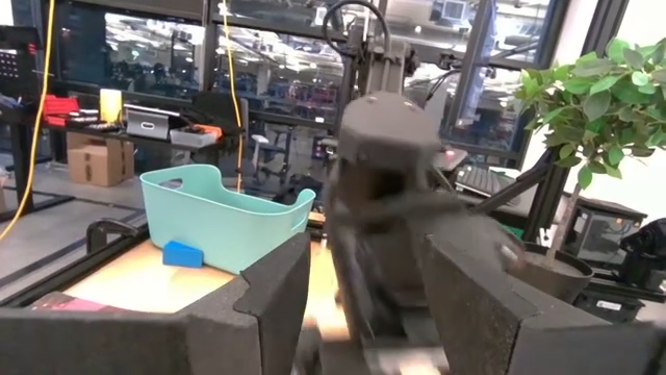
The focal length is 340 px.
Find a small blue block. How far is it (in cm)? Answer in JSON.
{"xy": [181, 255], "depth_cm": 52.2}
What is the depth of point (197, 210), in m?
0.509
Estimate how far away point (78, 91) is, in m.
3.412
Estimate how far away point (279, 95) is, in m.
3.414
